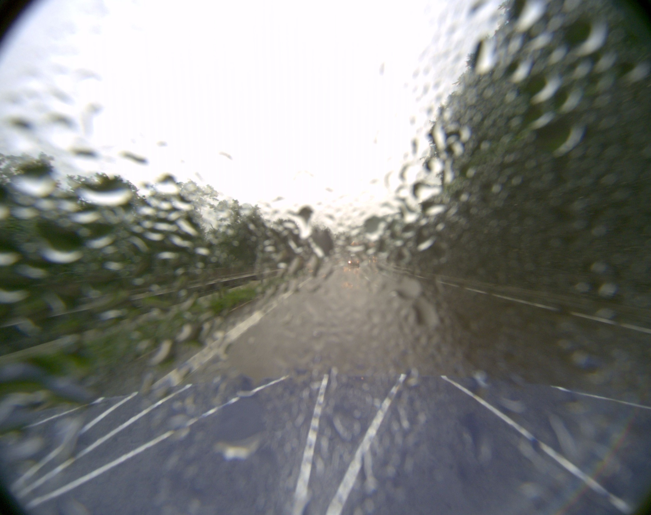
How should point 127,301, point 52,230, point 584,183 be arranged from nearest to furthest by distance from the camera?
1. point 584,183
2. point 127,301
3. point 52,230

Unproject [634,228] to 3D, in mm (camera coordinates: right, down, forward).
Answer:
(8192, -835, 6092)

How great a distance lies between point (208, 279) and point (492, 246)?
1993cm

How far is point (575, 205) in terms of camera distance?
7.82 meters

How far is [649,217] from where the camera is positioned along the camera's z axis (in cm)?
585

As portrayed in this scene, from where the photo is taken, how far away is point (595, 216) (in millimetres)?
7100

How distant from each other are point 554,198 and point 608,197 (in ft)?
6.37

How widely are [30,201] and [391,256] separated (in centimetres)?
4464

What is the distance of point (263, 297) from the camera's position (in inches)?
361

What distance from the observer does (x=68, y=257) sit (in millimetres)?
11518

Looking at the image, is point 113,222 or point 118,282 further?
point 113,222

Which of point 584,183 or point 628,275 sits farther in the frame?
point 584,183

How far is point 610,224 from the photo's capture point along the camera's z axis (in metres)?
6.64

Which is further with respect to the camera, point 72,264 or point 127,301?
point 72,264

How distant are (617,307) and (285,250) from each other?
169 ft

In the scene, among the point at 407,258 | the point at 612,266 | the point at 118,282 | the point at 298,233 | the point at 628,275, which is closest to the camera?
the point at 628,275

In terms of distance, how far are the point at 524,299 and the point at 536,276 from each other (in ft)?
4.23

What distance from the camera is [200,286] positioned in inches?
621

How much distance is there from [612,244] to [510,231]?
4279 mm

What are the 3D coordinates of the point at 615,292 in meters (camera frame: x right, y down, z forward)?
(7.79, 0.86, 6.17)

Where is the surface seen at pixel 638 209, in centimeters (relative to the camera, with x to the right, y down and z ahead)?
(830, -133, 609)

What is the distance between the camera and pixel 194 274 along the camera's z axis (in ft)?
57.8

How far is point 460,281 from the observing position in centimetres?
1328
